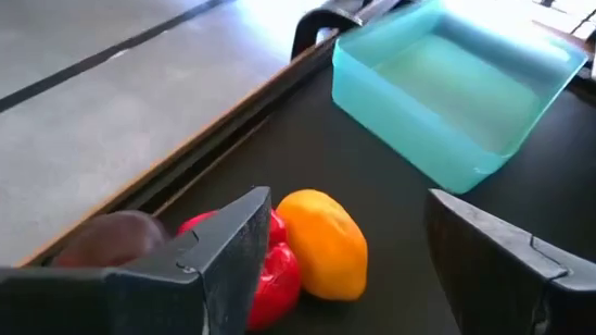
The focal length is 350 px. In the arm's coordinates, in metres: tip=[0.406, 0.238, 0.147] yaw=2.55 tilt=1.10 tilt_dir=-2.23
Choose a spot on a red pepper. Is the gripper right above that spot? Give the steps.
Red pepper: pixel (274, 269)
Spot straight below the gripper: below the picture
Offset right in the picture: about -0.017 m
Offset up in the picture: about 0.018 m
Picture right, in the arm's axes = (cos(yaw), sin(yaw)) = (cos(2.55), sin(2.55)) = (-0.830, 0.558)
Picture up, in the arm's axes = (-sin(yaw), cos(yaw)) = (-0.558, -0.830)
Move = offset right * picture right + offset up * picture up = -0.017 * (-0.830, 0.558) + 0.018 * (-0.558, -0.830) = (0.004, -0.024) m
New position = tip + move = (0.406, 0.238) + (0.004, -0.024) = (0.410, 0.214) m
Length of the move = sqrt(0.004^2 + (-0.024)^2) = 0.024 m
Lined up (within 0.02 m)? 0.024 >= 0.02, so no
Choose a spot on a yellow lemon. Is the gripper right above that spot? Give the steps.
Yellow lemon: pixel (322, 243)
Spot straight below the gripper: below the picture
Offset right in the picture: about 0.013 m
Offset up in the picture: about 0.042 m
Picture right, in the arm's axes = (cos(yaw), sin(yaw)) = (cos(2.55), sin(2.55)) = (-0.830, 0.558)
Picture up, in the arm's axes = (-sin(yaw), cos(yaw)) = (-0.558, -0.830)
Move = offset right * picture right + offset up * picture up = 0.013 * (-0.830, 0.558) + 0.042 * (-0.558, -0.830) = (-0.034, -0.028) m
New position = tip + move = (0.406, 0.238) + (-0.034, -0.028) = (0.372, 0.210) m
Length of the move = sqrt((-0.034)^2 + (-0.028)^2) = 0.044 m
Lined up (within 0.02 m)? 0.044 >= 0.02, so no
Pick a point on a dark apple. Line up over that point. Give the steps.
Dark apple: pixel (111, 239)
Spot straight below the gripper: below the picture
Offset right in the picture: about -0.104 m
Offset up in the picture: about 0.028 m
Picture right, in the arm's axes = (cos(yaw), sin(yaw)) = (cos(2.55), sin(2.55)) = (-0.830, 0.558)
Picture up, in the arm's axes = (-sin(yaw), cos(yaw)) = (-0.558, -0.830)
Move = offset right * picture right + offset up * picture up = -0.104 * (-0.830, 0.558) + 0.028 * (-0.558, -0.830) = (0.071, -0.081) m
New position = tip + move = (0.406, 0.238) + (0.071, -0.081) = (0.477, 0.157) m
Length of the move = sqrt(0.071^2 + (-0.081)^2) = 0.108 m
Lined up already (within 0.02 m)? 0.108 >= 0.02, so no
